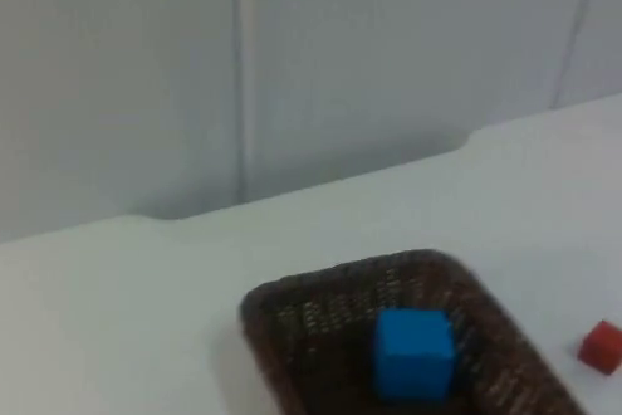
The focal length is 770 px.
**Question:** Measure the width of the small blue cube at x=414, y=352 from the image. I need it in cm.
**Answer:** about 5.6 centimetres

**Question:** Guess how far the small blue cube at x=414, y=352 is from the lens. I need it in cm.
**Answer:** about 56.0 centimetres

